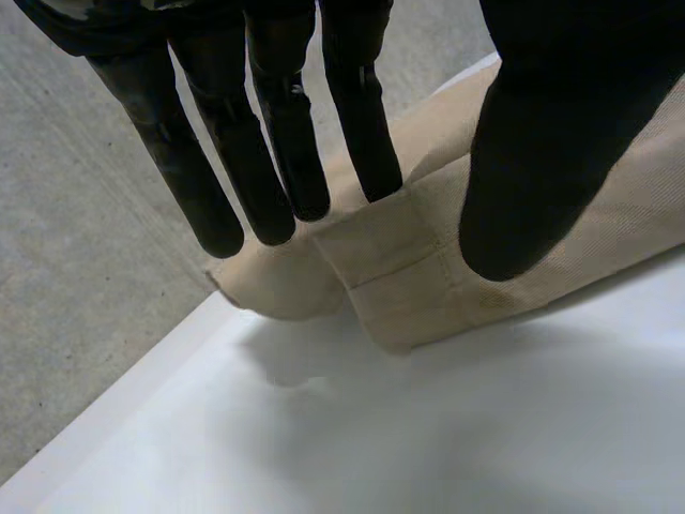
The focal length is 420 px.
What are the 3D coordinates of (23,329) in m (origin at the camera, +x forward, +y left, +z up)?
(0.401, 0.309, -0.066)

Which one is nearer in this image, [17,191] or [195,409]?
[195,409]

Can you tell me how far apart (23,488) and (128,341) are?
16.2 cm

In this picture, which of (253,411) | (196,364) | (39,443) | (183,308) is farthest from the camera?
(183,308)

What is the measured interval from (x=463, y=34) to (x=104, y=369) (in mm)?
939

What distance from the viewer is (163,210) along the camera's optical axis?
49.4 cm

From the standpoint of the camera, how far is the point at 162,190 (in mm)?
496

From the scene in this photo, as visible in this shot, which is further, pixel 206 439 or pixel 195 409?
pixel 195 409

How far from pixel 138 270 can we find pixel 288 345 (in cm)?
32.1

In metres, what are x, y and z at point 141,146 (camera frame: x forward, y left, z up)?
(0.488, 0.236, 0.134)

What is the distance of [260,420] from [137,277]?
14.07 inches

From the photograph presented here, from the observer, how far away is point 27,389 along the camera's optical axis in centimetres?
39.6

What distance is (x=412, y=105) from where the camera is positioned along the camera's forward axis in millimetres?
783

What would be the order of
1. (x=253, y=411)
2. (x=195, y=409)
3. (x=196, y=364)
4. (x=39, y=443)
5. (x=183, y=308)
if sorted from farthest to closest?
1. (x=183, y=308)
2. (x=39, y=443)
3. (x=196, y=364)
4. (x=195, y=409)
5. (x=253, y=411)

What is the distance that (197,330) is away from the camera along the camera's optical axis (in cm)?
38.7

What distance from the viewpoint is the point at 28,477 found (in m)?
0.335

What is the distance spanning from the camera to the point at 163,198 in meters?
0.495

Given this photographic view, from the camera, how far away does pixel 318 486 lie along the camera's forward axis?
0.121 metres

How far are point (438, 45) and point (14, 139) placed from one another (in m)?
0.760

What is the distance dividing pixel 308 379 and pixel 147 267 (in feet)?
1.200

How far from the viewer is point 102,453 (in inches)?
10.13

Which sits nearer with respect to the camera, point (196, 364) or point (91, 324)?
point (196, 364)

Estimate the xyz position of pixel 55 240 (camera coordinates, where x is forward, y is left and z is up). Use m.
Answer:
(0.426, 0.295, 0.021)
